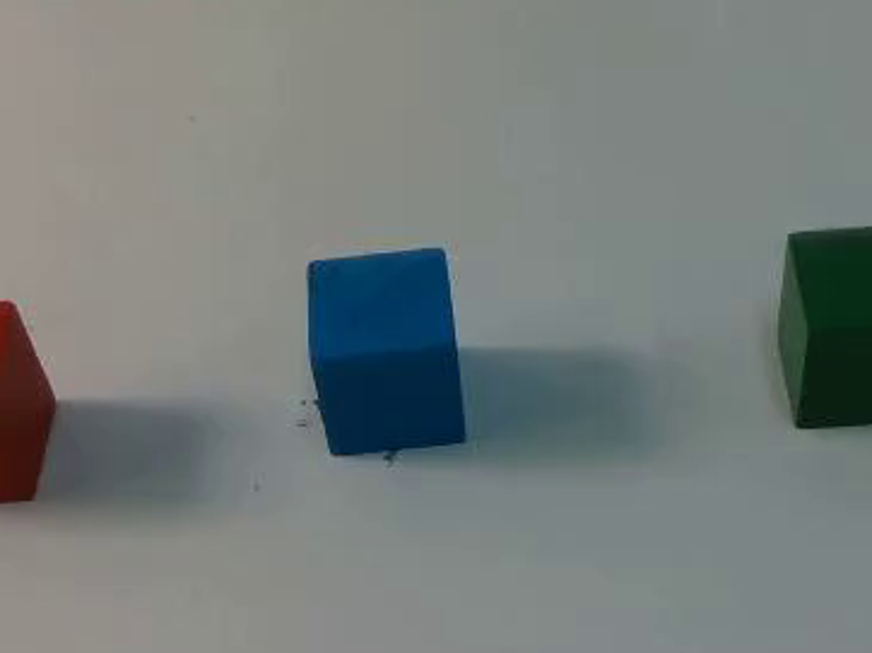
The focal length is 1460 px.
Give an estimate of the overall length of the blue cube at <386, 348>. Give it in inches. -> 2.7
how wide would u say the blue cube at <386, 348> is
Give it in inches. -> 1.9
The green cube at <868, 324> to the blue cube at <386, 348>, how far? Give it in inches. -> 6.2
